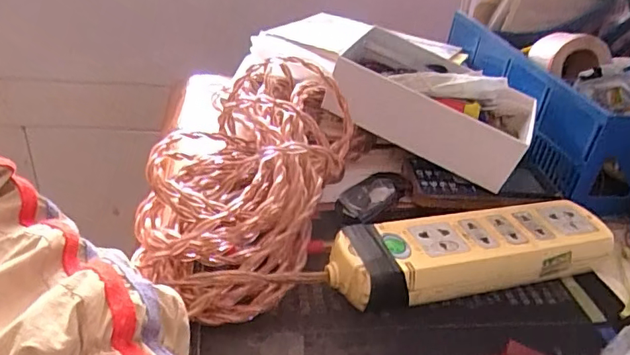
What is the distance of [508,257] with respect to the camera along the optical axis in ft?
1.140

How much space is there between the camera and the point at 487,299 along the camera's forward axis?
35.4cm

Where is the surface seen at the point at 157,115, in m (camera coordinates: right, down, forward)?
(-0.305, -0.120, 0.999)

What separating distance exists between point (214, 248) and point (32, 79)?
0.809 m

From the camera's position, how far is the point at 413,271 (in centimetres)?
32.3

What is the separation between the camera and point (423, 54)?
0.476m

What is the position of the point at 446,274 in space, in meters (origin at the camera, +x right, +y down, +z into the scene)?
(0.085, 0.063, 0.332)

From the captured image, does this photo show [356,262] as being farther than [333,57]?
No

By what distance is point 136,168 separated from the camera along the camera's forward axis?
102.5 centimetres

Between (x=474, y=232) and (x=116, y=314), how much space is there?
0.246 m

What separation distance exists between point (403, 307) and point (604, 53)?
0.327 metres

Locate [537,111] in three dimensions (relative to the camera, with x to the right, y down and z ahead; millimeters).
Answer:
(203, -60, 468)

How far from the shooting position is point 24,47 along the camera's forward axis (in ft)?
3.056

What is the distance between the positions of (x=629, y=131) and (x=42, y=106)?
3.143 feet

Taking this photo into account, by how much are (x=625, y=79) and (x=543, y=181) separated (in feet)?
0.347

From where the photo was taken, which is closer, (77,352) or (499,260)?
(77,352)

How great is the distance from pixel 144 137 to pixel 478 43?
665 mm

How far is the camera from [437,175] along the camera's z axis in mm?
442

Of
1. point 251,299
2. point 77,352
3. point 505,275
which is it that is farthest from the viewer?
point 505,275

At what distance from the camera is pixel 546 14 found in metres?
0.596

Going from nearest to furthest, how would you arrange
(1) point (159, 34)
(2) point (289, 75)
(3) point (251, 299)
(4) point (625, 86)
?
1. (3) point (251, 299)
2. (4) point (625, 86)
3. (2) point (289, 75)
4. (1) point (159, 34)

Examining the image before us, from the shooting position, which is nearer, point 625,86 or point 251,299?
point 251,299

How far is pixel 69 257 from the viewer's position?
0.282 m
